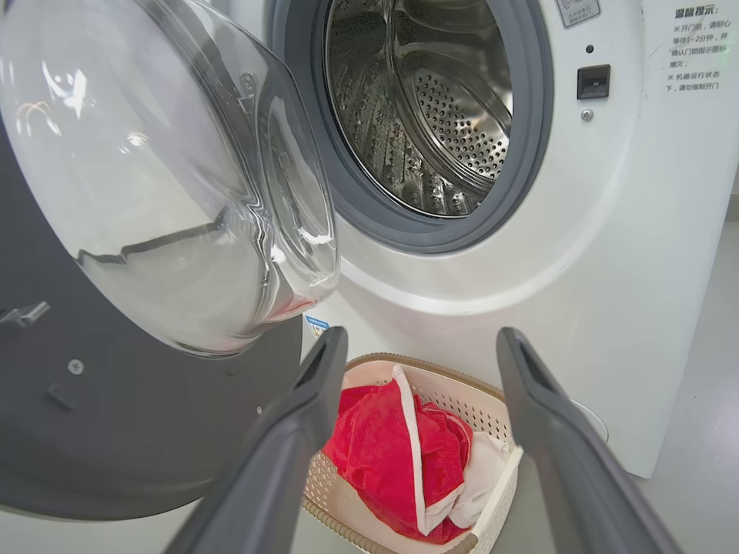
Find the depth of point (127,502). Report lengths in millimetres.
around 192 mm
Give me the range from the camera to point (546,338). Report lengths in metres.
around 0.390 m
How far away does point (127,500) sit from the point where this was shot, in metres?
around 0.192 m
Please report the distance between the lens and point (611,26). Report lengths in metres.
around 0.231 m
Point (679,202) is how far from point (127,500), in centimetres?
around 37.9 cm
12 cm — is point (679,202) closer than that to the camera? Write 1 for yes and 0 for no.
0
